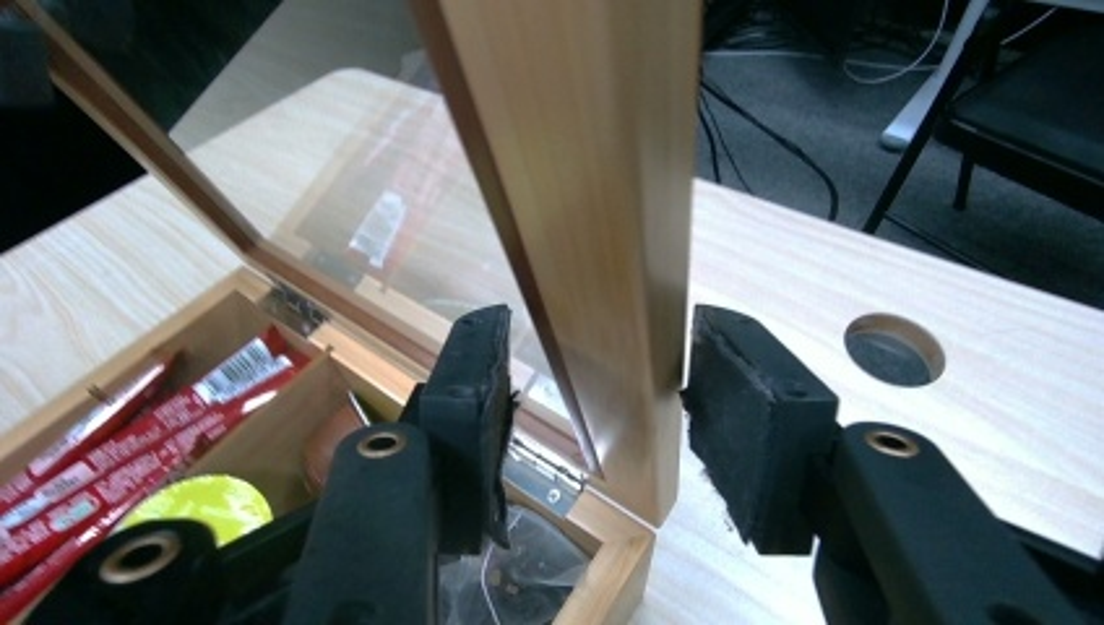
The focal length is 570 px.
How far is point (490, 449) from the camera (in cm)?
7.4
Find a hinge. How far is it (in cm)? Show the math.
Location: (542, 475)
Edge pixels: (528, 493), (552, 456)
Span in pixels = sqrt((552 - 528)^2 + (493 - 456)^2) = 44 px
Actual span: about 1.5 cm
Distance = focal length * actual span / span in pixels = 570 * 1.5 / 44 = 19.4 cm
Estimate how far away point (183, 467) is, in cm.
20.9
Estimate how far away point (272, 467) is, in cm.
23.5
